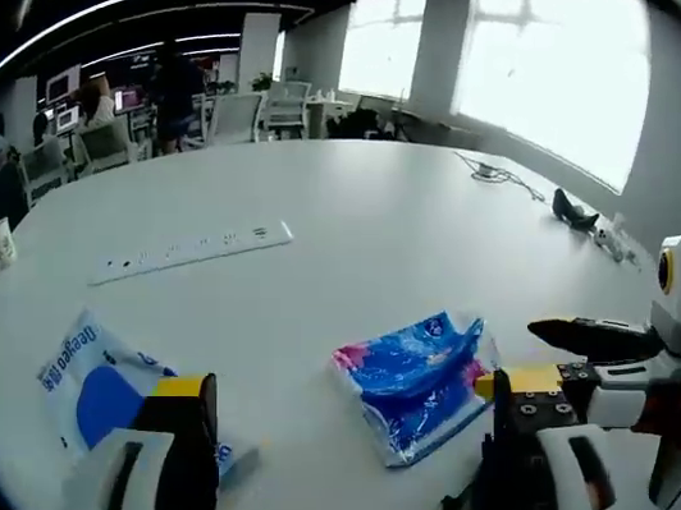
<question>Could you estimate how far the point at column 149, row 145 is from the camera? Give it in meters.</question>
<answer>1.73 metres</answer>
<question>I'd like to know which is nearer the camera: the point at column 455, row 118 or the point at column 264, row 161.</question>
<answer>the point at column 264, row 161</answer>
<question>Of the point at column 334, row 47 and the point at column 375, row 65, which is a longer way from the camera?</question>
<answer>the point at column 334, row 47</answer>
